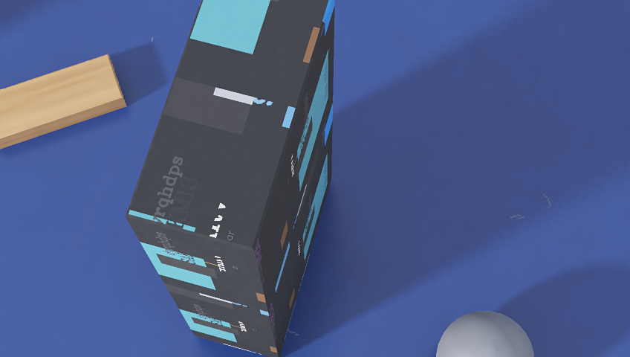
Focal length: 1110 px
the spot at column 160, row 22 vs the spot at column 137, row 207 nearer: the spot at column 137, row 207
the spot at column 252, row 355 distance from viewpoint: 47.4 cm
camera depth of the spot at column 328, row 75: 37.6 cm
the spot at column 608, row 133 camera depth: 50.5 cm
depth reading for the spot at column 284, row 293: 42.3 cm
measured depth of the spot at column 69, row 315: 48.0 cm
